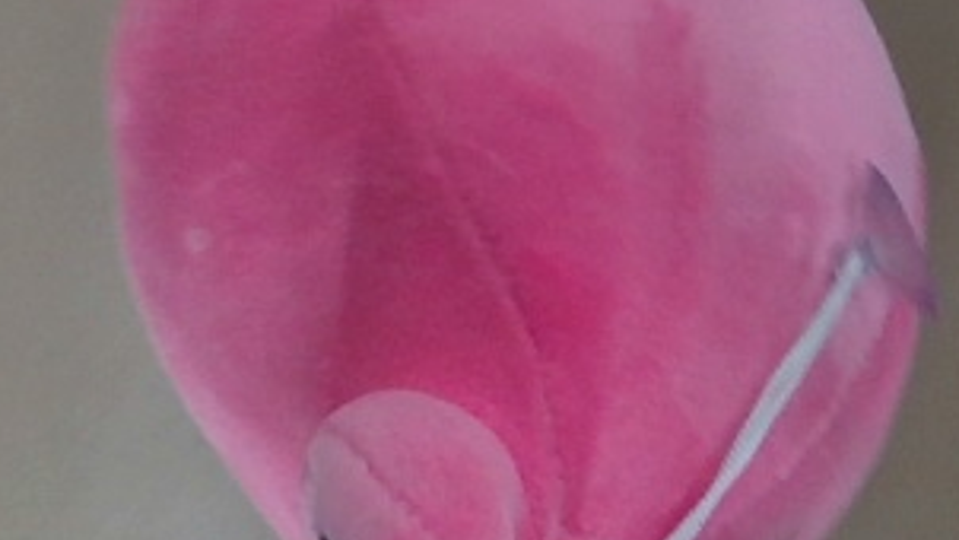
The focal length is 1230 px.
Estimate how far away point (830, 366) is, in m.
0.190
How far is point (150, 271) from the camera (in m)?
0.188
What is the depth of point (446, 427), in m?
0.154
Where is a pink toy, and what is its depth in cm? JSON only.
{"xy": [528, 189], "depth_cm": 17.7}
